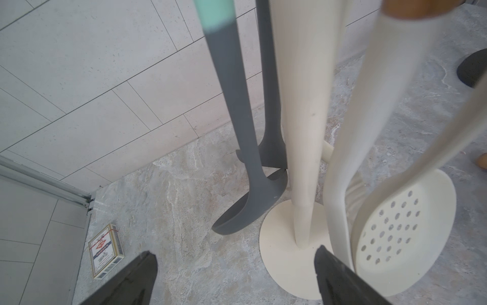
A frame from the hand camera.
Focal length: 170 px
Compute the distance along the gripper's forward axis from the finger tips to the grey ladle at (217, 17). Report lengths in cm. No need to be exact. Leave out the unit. 1
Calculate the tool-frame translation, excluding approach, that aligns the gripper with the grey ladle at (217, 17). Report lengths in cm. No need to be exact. left by 1; up by 10
